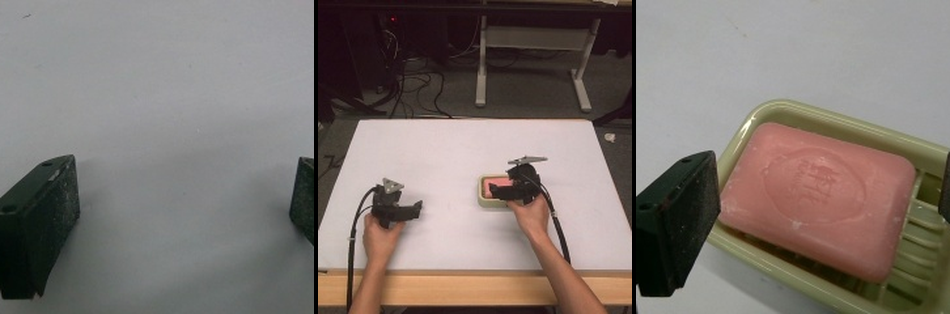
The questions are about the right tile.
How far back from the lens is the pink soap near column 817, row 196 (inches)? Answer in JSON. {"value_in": 4.5}
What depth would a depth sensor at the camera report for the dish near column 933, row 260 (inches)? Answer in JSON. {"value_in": 4.7}
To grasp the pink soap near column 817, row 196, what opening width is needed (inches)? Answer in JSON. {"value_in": 2.0}
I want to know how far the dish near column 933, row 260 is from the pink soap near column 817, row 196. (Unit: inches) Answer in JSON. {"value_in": 2.2}
